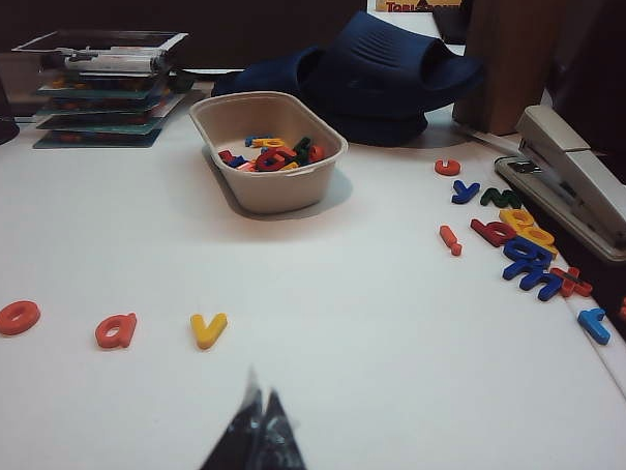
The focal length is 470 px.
How far does the grey stapler lie from the point of view of this shot? (Unit: meters) A rough figure will do.
Answer:
0.40 m
Relative to the gripper, how far over to the left or right is the grey stapler? (Unit: meters) A rough figure will do.
Answer:
right 0.21 m
